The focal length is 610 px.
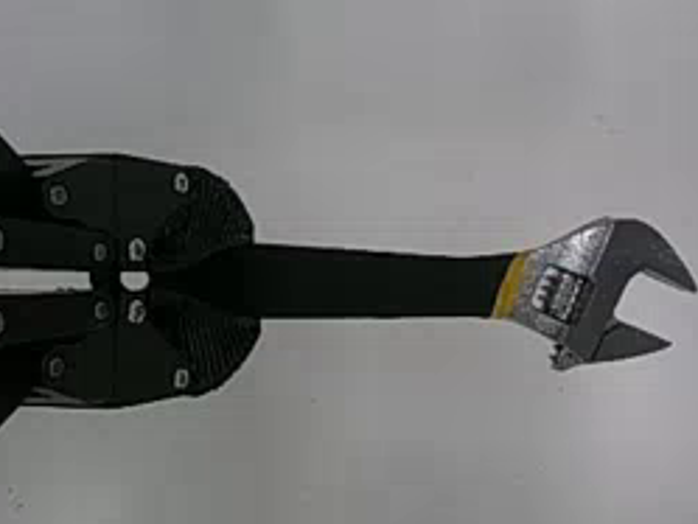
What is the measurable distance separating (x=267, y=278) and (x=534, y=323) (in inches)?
3.47

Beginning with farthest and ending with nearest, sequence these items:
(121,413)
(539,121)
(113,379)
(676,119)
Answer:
1. (676,119)
2. (539,121)
3. (121,413)
4. (113,379)

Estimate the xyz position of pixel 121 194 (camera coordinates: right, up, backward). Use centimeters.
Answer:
(-5.1, 1.5, -14.8)

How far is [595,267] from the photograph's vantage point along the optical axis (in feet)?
0.62

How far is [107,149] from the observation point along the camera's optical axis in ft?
0.94

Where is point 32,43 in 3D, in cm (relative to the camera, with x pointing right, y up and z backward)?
(-12.4, 8.7, -26.6)

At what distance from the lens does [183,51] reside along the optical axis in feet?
0.92

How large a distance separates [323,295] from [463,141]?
167 millimetres

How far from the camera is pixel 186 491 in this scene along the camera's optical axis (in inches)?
12.72

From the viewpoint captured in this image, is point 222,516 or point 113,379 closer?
point 113,379

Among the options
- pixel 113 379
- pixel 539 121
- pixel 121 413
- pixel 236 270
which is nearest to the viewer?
pixel 113 379

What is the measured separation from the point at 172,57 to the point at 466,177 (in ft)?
0.50

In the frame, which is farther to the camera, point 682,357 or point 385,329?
point 682,357

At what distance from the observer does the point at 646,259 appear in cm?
19.5

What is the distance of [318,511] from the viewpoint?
1.133ft

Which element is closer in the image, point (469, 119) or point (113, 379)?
point (113, 379)

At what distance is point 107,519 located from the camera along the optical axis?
316 millimetres

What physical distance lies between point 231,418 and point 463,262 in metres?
0.18

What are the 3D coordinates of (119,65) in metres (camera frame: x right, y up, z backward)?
(-0.094, 0.082, -0.275)

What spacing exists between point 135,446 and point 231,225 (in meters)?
0.18

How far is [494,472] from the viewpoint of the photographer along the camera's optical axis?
0.37 meters

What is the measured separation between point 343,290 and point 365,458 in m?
0.19

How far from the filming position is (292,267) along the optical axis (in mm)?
183
